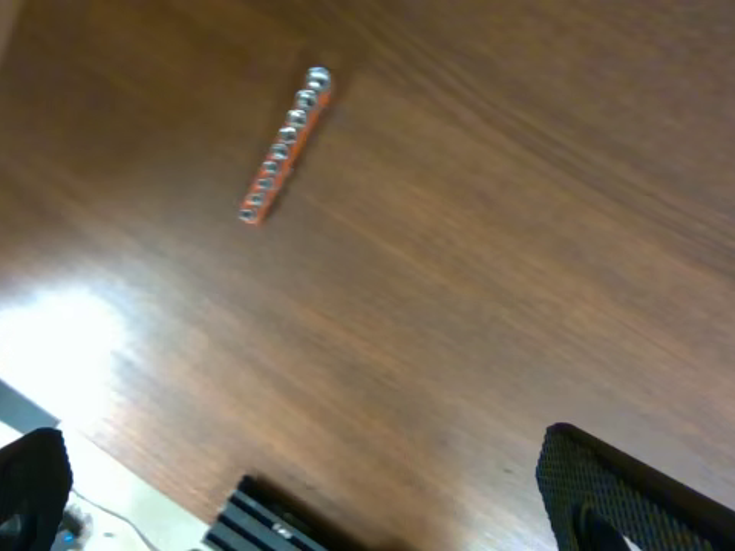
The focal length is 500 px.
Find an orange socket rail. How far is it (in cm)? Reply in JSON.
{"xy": [311, 101], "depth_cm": 35.0}
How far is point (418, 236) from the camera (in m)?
0.363
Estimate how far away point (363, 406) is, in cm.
38.5
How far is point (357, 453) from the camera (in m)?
0.390
